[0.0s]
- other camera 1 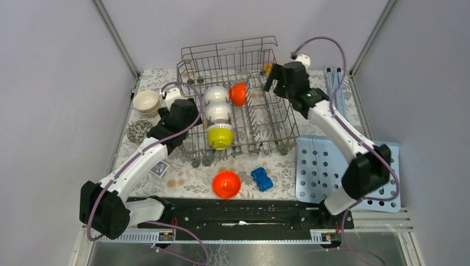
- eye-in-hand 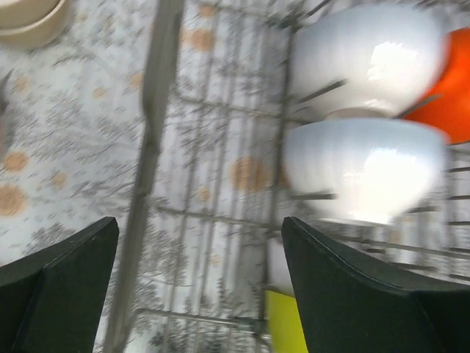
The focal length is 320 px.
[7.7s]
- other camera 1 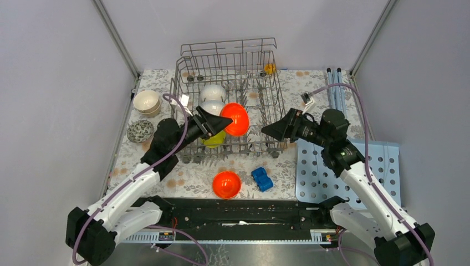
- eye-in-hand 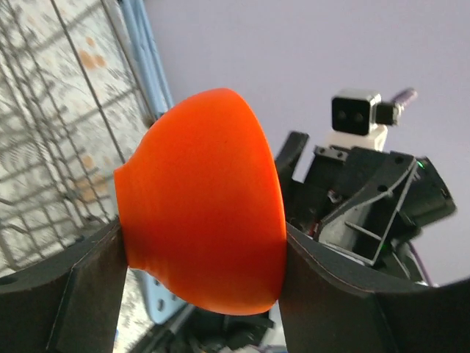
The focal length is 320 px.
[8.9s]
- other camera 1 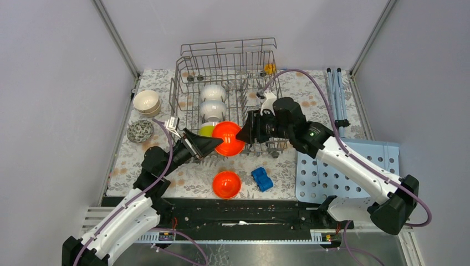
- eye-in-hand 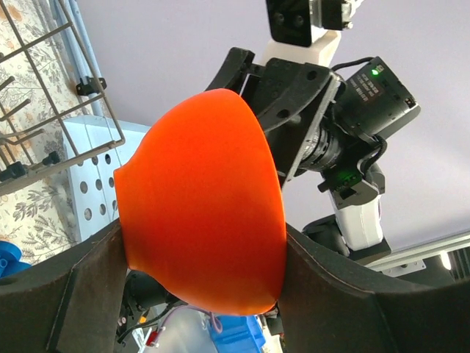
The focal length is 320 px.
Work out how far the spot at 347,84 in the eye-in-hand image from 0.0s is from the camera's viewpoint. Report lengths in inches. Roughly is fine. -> approximately 10 in
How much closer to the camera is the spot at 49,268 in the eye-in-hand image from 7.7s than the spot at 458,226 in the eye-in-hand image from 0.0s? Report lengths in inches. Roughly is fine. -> 12 in
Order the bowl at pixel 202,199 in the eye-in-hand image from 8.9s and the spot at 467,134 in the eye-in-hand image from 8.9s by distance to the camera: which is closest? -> the bowl at pixel 202,199 in the eye-in-hand image from 8.9s
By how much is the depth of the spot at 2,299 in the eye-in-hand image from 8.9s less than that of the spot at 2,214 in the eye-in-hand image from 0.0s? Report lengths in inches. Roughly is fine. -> 9 in
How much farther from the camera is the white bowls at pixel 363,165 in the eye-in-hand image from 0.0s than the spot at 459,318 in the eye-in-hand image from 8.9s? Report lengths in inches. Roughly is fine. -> 7 in
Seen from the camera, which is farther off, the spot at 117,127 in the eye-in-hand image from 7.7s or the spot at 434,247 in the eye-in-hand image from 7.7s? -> the spot at 434,247 in the eye-in-hand image from 7.7s
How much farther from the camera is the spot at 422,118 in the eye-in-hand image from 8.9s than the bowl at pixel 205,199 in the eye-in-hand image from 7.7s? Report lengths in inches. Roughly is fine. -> 26 in
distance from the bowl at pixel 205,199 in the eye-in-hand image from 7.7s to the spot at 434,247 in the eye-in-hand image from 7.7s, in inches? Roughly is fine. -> approximately 31 in
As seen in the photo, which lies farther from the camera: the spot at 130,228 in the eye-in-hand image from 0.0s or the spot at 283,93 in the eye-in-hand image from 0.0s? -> the spot at 283,93 in the eye-in-hand image from 0.0s
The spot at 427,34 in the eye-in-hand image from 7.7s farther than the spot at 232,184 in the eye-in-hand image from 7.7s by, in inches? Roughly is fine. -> approximately 22 in
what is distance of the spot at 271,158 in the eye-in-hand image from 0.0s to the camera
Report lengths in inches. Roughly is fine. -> approximately 14 in
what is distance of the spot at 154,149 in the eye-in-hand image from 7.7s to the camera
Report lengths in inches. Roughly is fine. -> approximately 5 in
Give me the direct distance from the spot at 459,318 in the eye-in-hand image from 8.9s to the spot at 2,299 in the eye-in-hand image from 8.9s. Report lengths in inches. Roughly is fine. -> approximately 3 in
